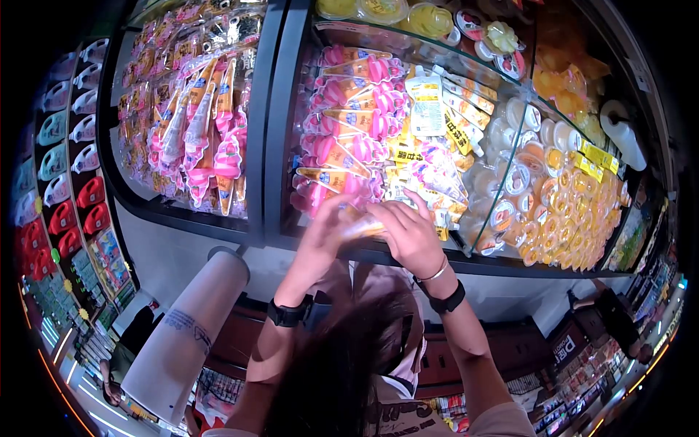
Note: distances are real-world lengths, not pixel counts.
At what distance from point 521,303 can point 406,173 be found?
2.42 metres

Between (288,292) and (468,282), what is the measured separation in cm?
145.1

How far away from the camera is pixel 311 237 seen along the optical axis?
293mm

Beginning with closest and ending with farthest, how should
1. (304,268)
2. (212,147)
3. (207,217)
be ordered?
(304,268)
(212,147)
(207,217)

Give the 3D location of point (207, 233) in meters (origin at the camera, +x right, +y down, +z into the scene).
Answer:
(-0.299, 0.022, 0.398)

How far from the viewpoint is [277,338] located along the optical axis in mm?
288

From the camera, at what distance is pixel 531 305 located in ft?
6.13

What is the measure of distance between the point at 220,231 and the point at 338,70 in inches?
15.49

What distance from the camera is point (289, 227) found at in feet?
1.40

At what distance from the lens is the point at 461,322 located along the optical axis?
1.002 ft

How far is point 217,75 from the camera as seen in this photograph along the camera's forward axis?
0.28 meters

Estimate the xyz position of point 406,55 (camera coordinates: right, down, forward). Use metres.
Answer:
(0.119, -0.354, 0.367)

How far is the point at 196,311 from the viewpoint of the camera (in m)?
0.24

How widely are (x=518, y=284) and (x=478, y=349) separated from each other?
184.6 centimetres

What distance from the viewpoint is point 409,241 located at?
0.965 feet

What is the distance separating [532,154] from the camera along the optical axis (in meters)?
0.32

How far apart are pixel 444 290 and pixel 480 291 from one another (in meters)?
1.57

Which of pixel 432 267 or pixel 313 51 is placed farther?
pixel 313 51

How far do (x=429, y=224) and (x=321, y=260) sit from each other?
16.1 centimetres

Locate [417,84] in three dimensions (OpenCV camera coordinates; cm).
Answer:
(12.5, -25.9, 34.9)

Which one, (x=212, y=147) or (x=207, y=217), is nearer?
(x=212, y=147)

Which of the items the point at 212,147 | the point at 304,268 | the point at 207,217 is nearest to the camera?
the point at 304,268
